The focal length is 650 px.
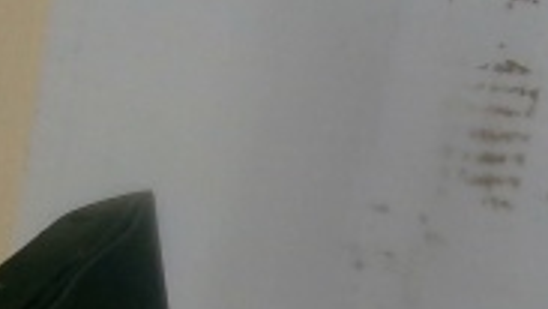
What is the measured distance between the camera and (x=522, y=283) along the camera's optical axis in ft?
0.992

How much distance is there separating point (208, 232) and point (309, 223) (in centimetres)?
5.9

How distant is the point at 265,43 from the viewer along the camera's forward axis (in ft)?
1.165

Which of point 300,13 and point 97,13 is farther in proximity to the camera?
point 97,13

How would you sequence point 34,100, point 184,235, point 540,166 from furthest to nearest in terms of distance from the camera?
point 34,100 > point 184,235 > point 540,166

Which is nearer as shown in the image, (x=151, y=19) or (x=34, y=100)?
(x=151, y=19)

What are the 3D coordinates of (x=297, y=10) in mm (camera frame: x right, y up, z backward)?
(14, 75, -349)

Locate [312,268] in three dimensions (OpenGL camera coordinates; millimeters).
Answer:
(21, -60, -342)

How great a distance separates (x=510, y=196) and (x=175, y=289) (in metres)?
0.190

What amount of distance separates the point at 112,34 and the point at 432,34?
18.1 centimetres

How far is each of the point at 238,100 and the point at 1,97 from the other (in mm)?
163

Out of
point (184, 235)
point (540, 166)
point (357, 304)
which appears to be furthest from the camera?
point (184, 235)

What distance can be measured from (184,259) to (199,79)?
3.90 inches

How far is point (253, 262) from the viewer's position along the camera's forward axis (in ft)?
1.163

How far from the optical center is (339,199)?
0.338 metres

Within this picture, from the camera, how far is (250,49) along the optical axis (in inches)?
14.10

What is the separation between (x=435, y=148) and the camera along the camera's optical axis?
32.0cm

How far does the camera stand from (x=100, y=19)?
1.285ft

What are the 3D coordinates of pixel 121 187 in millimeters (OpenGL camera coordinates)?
(-84, -19, -385)

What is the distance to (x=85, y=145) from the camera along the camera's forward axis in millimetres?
394

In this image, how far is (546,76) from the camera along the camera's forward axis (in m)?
0.302

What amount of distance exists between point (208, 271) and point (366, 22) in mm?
158

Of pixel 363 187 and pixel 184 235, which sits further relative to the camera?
pixel 184 235
